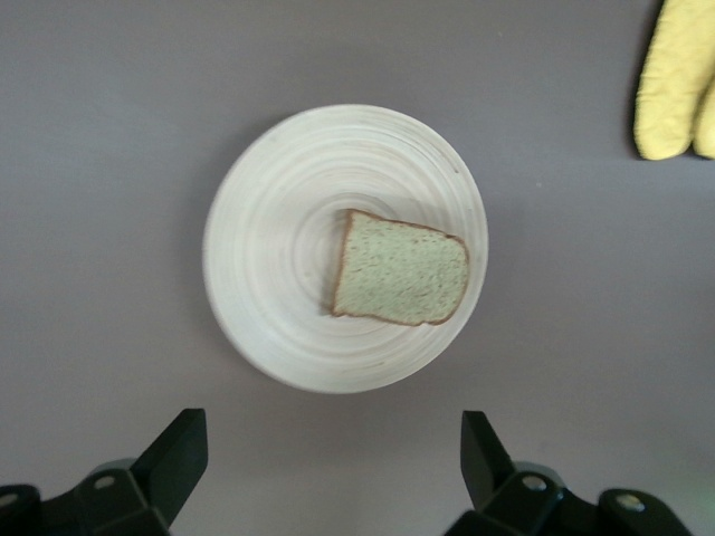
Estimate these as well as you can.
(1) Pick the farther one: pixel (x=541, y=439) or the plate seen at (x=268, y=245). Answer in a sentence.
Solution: Pixel (x=541, y=439) is the farther one.
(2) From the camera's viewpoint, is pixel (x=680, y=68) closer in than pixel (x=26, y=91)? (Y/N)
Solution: N
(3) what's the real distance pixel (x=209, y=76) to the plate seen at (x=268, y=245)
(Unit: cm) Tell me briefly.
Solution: Roughly 17.1 cm in a straight line.
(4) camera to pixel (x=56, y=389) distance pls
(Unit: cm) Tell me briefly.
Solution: 43.1 cm, roughly.
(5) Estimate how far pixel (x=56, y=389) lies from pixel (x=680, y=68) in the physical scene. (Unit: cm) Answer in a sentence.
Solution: I get 81.0 cm.
